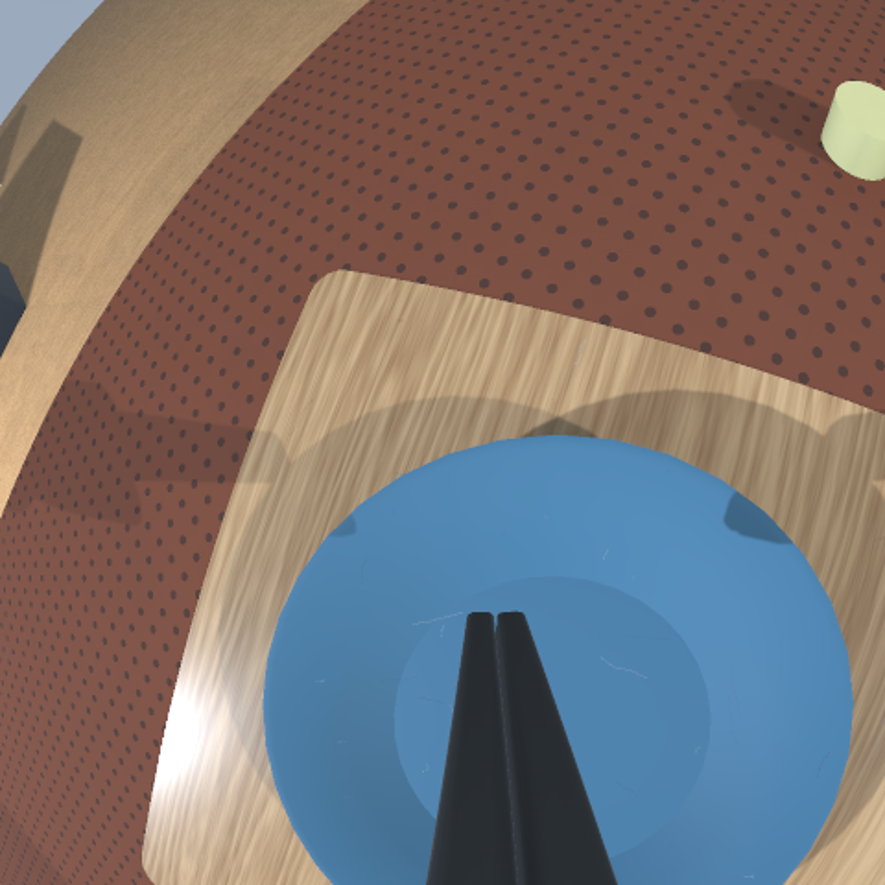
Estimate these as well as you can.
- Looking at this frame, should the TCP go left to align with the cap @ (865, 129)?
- No.
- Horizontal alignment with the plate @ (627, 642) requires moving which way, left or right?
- Right.
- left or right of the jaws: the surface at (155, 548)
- Left.
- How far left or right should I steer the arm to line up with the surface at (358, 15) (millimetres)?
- Left: 60 mm.
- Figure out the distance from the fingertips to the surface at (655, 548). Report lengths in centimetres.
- About 5.8 cm.
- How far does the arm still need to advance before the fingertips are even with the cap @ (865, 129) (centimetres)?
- About 7.5 cm.
